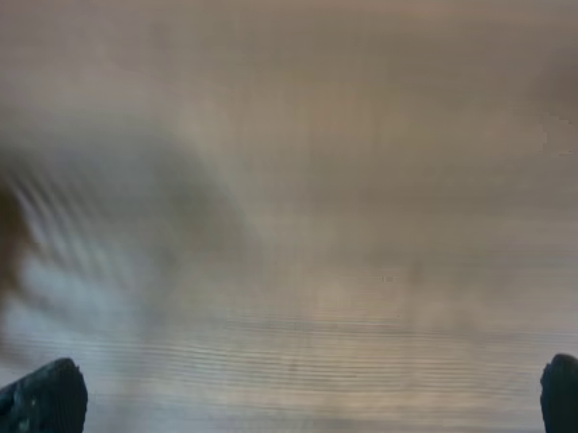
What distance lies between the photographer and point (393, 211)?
0.336 m

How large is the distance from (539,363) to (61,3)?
1.678 ft

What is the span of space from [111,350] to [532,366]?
28.3 centimetres

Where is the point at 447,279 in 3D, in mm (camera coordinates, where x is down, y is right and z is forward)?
(46, 116, 312)

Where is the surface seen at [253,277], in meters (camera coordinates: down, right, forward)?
(0.043, -0.025, 0.314)

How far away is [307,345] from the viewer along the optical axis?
29.3 centimetres

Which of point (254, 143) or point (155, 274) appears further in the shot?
point (254, 143)

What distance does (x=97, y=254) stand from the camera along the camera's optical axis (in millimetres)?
321

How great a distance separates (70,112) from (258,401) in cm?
27.7

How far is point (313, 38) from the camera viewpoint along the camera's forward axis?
413mm

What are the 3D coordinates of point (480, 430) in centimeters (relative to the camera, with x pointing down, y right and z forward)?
(13.7, 12.2, 26.9)

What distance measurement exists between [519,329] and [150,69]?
14.40 inches

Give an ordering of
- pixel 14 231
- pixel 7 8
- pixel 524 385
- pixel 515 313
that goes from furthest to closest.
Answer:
pixel 7 8 → pixel 14 231 → pixel 515 313 → pixel 524 385

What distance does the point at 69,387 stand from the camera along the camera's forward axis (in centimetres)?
9.1

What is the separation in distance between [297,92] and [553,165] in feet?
0.737

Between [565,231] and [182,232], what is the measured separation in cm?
29.3

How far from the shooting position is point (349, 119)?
373 mm

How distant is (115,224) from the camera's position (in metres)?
0.331

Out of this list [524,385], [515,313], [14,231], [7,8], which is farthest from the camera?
[7,8]

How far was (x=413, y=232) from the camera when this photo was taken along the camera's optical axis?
32.8 cm

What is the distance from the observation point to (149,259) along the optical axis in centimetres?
31.9

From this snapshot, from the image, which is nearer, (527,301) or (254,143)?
(527,301)

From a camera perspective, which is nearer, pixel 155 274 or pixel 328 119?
pixel 155 274
